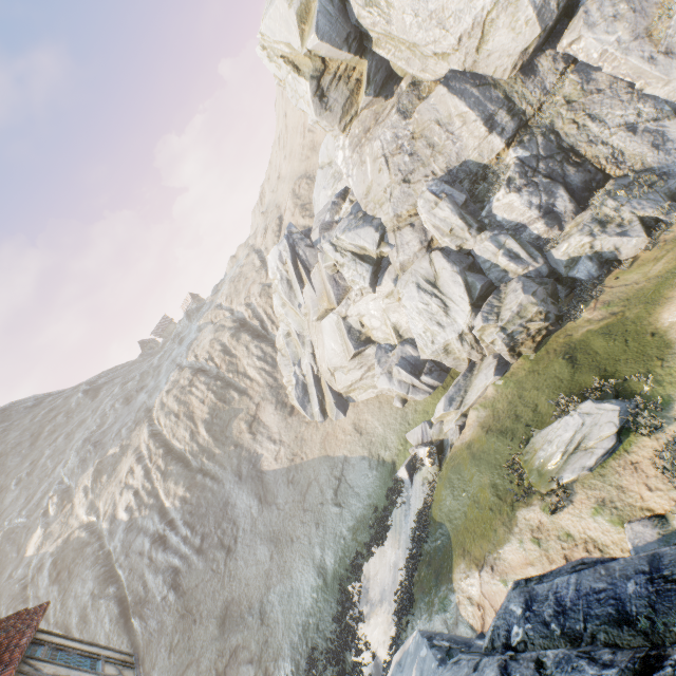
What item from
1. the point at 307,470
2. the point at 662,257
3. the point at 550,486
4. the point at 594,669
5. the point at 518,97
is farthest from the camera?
the point at 307,470

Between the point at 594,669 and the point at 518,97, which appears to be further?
the point at 518,97

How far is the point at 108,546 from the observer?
3409 centimetres

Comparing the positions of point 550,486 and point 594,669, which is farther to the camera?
point 550,486

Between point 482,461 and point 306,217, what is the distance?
114ft

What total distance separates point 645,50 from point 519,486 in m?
18.2

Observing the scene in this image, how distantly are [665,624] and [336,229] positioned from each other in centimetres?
2434

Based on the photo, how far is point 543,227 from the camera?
53.6 feet

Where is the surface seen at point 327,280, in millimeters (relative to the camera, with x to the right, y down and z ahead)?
(-803, -4606, 27047)

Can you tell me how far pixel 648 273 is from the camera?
12.6 meters

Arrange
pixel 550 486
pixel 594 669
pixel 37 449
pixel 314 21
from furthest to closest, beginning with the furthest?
pixel 37 449 → pixel 314 21 → pixel 550 486 → pixel 594 669

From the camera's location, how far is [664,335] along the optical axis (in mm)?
10727

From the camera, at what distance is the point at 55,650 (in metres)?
8.72

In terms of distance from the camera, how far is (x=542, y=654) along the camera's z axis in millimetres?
3496

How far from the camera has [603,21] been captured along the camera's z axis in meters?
14.2

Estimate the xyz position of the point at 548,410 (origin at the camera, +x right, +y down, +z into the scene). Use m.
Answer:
(7.93, 2.72, 12.72)

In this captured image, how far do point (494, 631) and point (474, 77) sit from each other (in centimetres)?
2255

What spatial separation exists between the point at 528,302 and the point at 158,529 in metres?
35.2

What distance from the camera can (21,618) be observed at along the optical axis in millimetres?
9203

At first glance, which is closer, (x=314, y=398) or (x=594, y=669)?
(x=594, y=669)

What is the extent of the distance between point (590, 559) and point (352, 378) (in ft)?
67.2

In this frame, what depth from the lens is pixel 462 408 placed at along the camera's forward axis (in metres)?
17.6

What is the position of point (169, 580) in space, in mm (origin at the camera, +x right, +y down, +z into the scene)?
(-13201, 18994, 26484)
